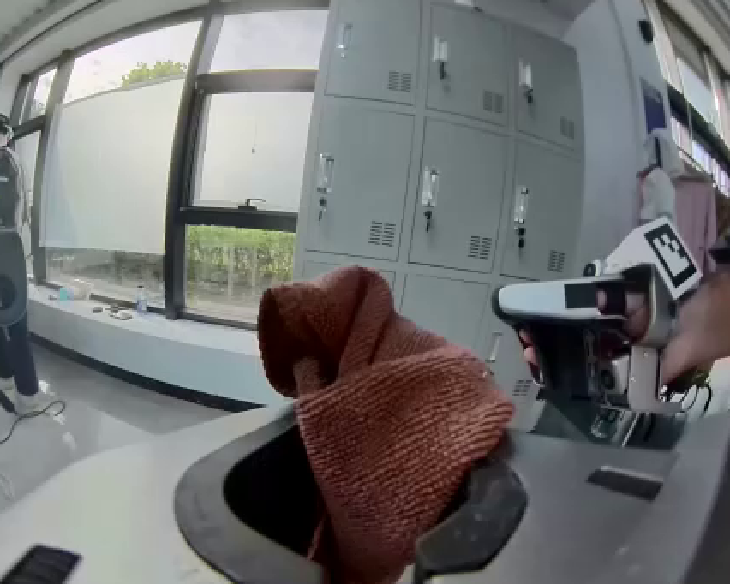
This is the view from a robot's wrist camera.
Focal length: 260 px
d(the lockers at pixel (x=429, y=170), the rust-red cloth at pixel (x=377, y=417)) - 710 millimetres
the lockers at pixel (x=429, y=170) depth from viewpoint - 651 millimetres
depth order the point at (x=561, y=177) vs the rust-red cloth at pixel (x=377, y=417) - farther - the point at (x=561, y=177)
deeper of the point at (x=223, y=119) and the point at (x=280, y=302) - the point at (x=223, y=119)
spatial distance the point at (x=223, y=119) to the point at (x=497, y=218) - 1491 millimetres
deeper of the point at (x=497, y=218) and the point at (x=177, y=194) - the point at (x=177, y=194)
the point at (x=240, y=281) range from camera - 1396 millimetres
